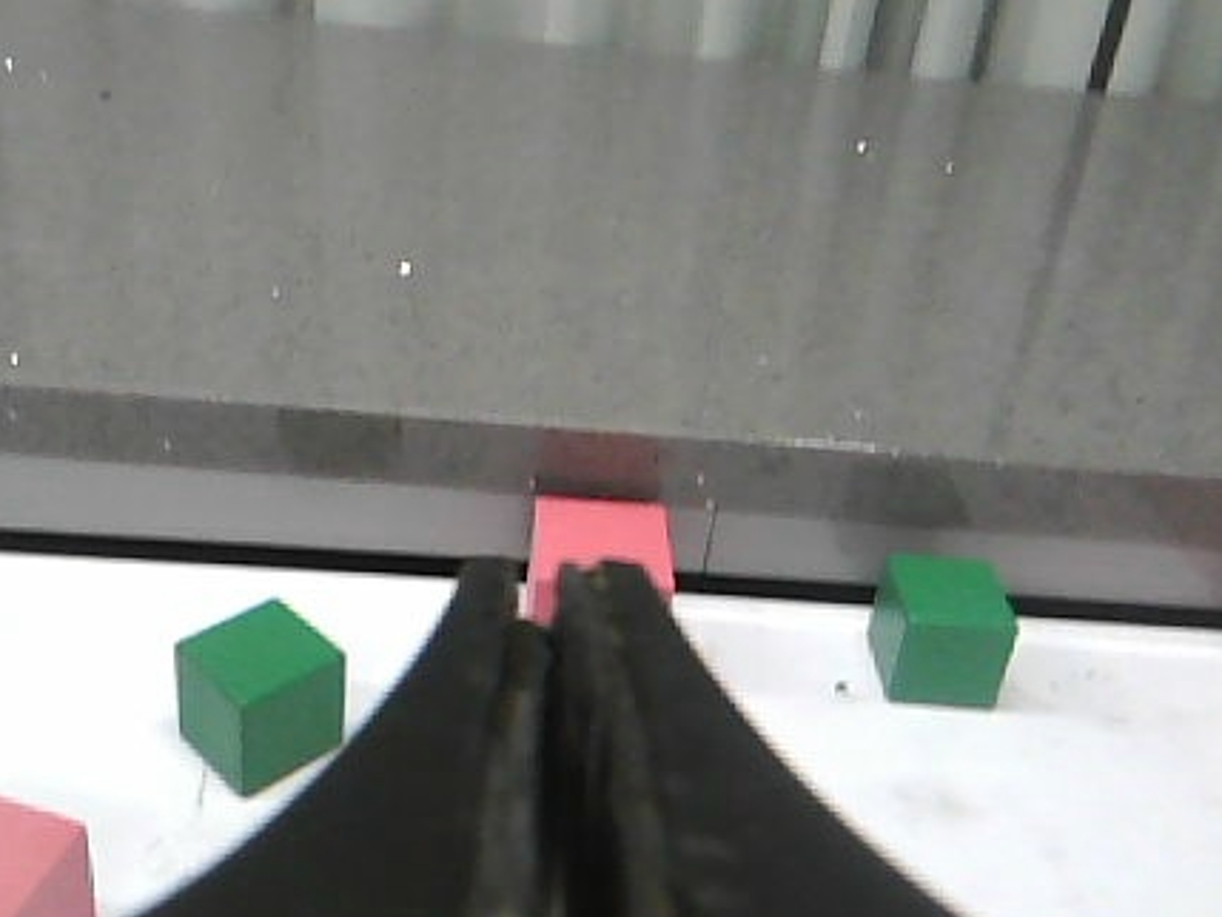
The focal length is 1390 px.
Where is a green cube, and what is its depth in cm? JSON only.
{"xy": [260, 679], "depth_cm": 53.4}
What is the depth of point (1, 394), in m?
0.62
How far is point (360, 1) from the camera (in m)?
1.18
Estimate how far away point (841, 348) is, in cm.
72.3
